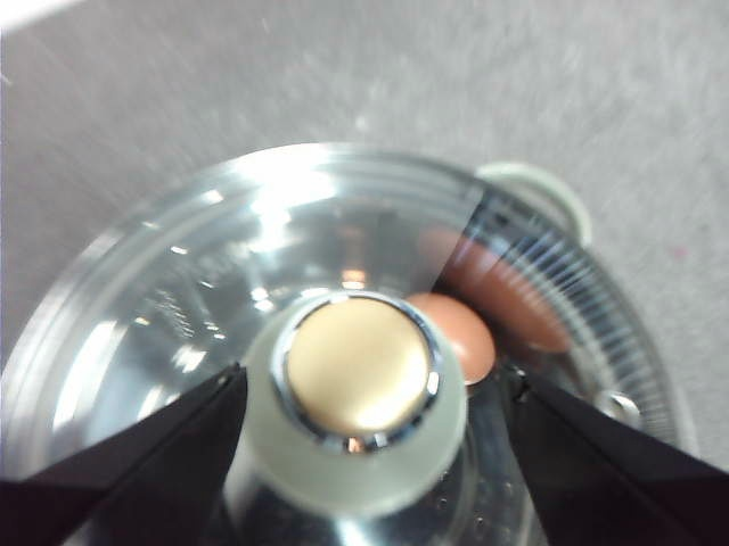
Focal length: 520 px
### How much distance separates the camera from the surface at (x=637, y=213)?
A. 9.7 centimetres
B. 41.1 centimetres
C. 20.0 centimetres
B.

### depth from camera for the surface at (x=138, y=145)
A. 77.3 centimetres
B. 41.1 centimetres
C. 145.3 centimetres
B.

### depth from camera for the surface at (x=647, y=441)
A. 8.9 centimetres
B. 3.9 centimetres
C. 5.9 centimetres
A.

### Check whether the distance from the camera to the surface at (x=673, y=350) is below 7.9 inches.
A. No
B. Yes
A.

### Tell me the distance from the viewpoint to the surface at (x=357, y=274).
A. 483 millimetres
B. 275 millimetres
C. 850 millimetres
B.

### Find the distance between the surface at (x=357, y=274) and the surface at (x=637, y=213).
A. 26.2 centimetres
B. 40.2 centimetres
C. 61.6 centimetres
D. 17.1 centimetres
A.

